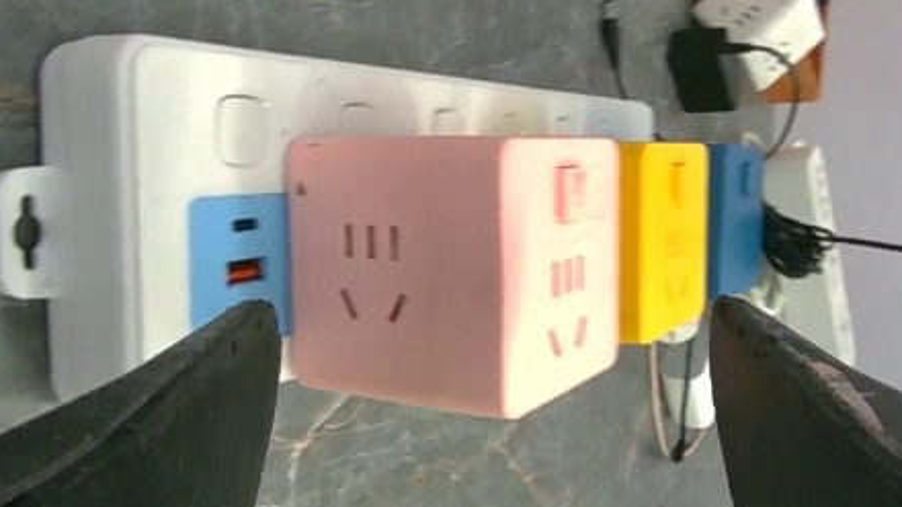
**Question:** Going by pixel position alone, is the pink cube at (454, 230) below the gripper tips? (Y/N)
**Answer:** N.

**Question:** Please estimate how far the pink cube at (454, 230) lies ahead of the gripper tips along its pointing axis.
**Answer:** 33 mm.

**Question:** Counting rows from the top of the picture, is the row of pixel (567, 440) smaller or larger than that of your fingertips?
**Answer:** Larger.

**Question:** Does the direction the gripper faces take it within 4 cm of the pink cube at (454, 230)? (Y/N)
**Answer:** Y.

